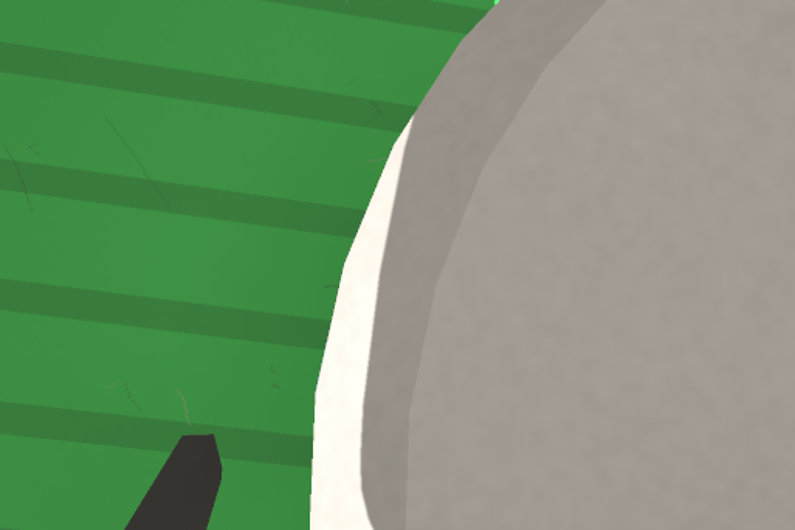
Input: my fingertips and the can, less than 7 centimetres apart?
Output: no
Input: Left or right: where is the spot at (130, 200) relative to the jaws? Use a full sentence.
Output: To reach the spot at (130, 200), the hand has to go left.
Input: Please report the left/right offset of the spot at (289, 37) from the gripper. Use centimeters. Roughly is fine. Use a full sentence.
Output: Centering the tool tip on the spot at (289, 37) calls for a sideways translation of 5 centimetres left.
